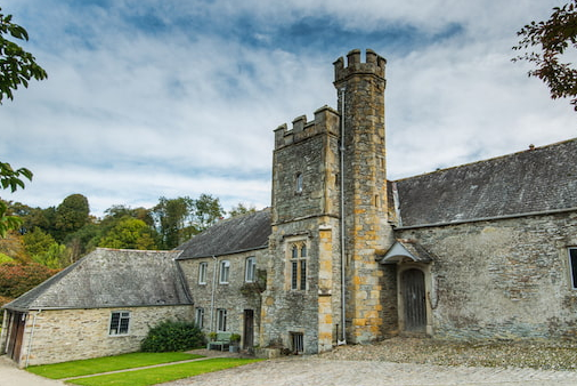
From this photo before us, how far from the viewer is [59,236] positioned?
215ft

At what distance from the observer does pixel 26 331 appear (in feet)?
69.3

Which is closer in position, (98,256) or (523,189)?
(523,189)

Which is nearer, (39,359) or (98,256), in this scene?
(39,359)

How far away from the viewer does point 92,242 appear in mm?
58124

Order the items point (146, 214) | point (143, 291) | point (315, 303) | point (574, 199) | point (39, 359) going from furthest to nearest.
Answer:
point (146, 214), point (143, 291), point (39, 359), point (315, 303), point (574, 199)

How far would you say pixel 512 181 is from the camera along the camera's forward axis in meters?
15.9

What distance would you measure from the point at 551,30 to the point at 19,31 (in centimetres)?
557

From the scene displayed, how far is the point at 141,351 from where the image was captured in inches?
952

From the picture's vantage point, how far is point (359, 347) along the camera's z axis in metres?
15.4

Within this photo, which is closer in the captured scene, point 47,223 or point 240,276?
point 240,276

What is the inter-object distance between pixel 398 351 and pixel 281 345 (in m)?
5.28

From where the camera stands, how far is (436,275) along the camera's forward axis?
16.1 metres

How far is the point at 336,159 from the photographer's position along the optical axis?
1783 centimetres

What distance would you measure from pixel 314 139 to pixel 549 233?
9604 mm

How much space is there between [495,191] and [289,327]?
9791 mm

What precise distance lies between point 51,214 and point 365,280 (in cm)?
6266

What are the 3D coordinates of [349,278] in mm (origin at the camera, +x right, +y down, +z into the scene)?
(2439, 3341, 16627)

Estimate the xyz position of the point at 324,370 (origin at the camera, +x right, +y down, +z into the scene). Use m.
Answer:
(1.10, 5.29, 12.64)

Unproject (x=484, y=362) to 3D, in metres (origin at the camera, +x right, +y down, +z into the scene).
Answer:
(5.38, 4.65, 11.22)

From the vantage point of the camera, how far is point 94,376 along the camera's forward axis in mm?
16981

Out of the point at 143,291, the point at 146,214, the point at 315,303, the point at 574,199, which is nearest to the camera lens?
the point at 574,199

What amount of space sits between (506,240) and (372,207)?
521 cm
